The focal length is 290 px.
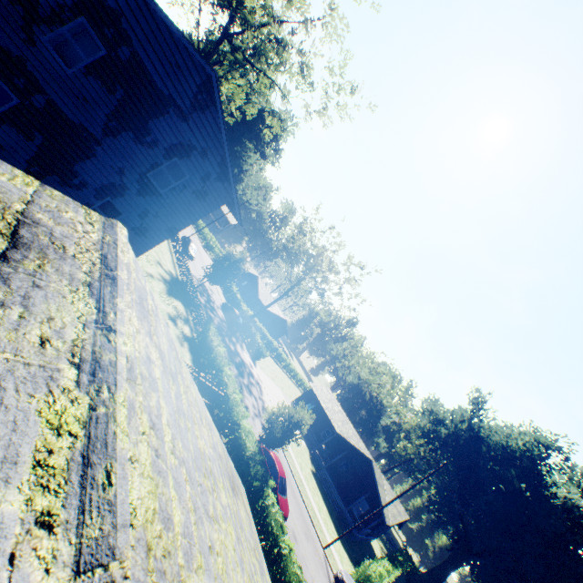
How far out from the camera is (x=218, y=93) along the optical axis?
1207 centimetres

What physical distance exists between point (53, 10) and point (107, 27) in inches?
57.9

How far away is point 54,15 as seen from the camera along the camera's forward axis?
9477 millimetres

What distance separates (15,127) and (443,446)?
230 feet

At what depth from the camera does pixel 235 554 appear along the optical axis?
269 cm

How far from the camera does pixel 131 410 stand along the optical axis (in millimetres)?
1206

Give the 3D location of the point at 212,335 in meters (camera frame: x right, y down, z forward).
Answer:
(-6.22, 3.49, 23.02)

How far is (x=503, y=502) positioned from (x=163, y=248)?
190ft

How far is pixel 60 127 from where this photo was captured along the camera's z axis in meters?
11.1

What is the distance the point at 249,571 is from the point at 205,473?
5.41 feet

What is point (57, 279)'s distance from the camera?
1470 mm

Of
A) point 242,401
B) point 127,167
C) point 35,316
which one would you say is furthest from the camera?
point 242,401

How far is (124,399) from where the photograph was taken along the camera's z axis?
47.4 inches

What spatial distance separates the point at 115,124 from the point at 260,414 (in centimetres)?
2589

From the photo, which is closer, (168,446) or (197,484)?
(168,446)

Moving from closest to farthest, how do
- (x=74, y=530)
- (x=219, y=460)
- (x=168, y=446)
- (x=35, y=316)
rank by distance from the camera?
(x=74, y=530) < (x=35, y=316) < (x=168, y=446) < (x=219, y=460)

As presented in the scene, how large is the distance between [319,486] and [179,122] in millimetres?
37239

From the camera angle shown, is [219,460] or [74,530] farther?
[219,460]

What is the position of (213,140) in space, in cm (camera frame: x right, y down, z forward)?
(-361, -699, 1352)

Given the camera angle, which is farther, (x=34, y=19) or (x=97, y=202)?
(x=97, y=202)

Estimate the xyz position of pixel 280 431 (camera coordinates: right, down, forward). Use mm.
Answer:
(-759, 9316, 19422)

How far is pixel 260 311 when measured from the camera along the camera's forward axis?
167ft

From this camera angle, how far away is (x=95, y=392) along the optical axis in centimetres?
115
